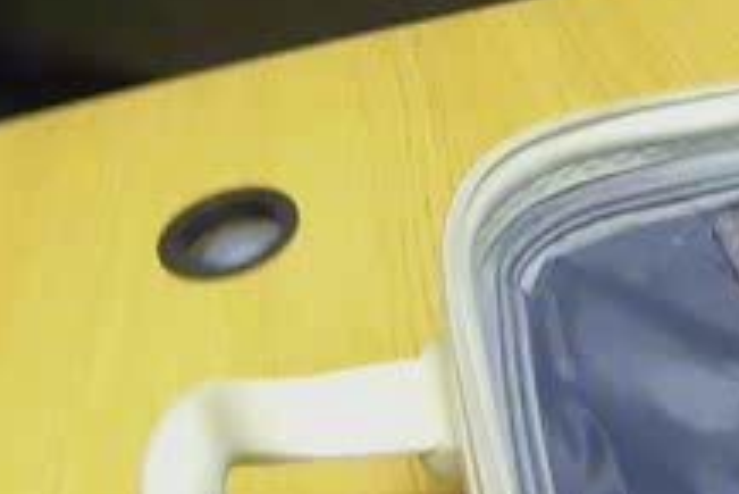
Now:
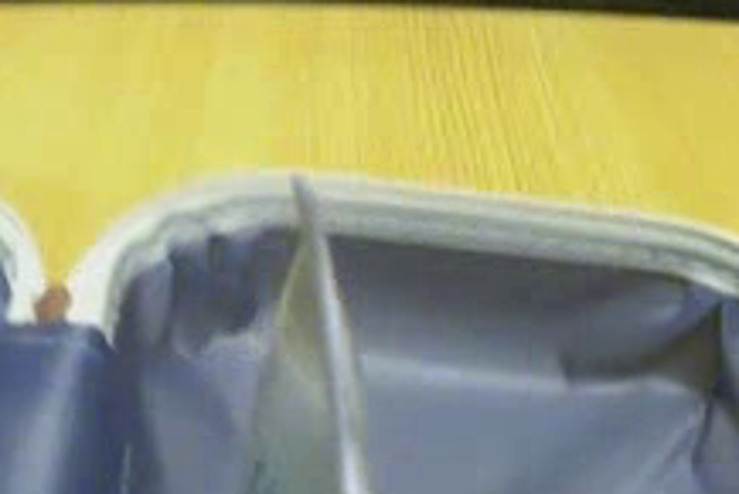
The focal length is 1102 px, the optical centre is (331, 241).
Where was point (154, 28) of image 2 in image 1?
out of view
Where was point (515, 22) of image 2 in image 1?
out of view
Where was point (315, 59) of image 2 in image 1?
out of view
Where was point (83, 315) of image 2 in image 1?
out of view
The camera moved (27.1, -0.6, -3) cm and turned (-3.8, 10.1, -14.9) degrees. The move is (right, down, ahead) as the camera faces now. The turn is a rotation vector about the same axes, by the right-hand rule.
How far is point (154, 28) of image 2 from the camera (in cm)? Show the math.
In image 1: out of view, so can't triangulate
Depth by eye ≈ 54.0 cm
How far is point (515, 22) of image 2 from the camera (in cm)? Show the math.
In image 1: out of view, so can't triangulate
Depth by eye ≈ 56.2 cm
